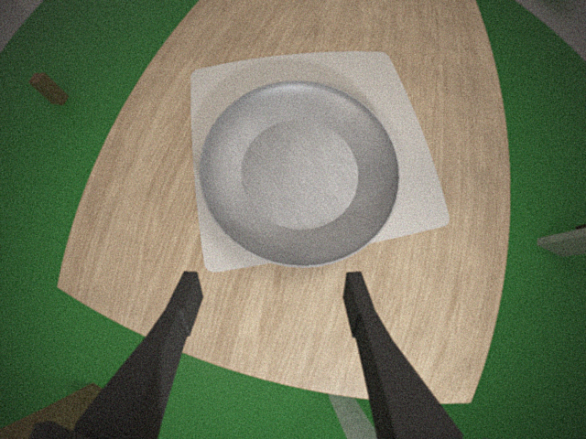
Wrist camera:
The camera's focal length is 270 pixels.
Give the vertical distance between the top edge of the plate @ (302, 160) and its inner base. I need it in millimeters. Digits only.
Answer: 33
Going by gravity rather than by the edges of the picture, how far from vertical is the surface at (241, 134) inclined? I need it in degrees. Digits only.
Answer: 65
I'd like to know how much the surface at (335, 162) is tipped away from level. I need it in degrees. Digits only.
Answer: 0
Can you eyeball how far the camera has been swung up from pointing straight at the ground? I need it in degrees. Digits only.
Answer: 11
